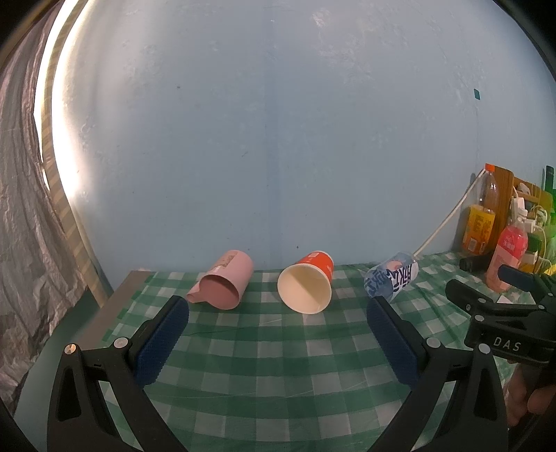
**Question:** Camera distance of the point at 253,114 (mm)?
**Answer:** About 335 millimetres

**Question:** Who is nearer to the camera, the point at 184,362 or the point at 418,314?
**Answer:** The point at 184,362

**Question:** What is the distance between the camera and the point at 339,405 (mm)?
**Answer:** About 180 millimetres

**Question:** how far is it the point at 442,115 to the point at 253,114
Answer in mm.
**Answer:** About 430 millimetres

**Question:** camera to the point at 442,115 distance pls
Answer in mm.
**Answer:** About 325 millimetres

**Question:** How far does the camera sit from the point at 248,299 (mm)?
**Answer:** About 370 millimetres

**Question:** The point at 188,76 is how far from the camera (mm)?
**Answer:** About 292 millimetres

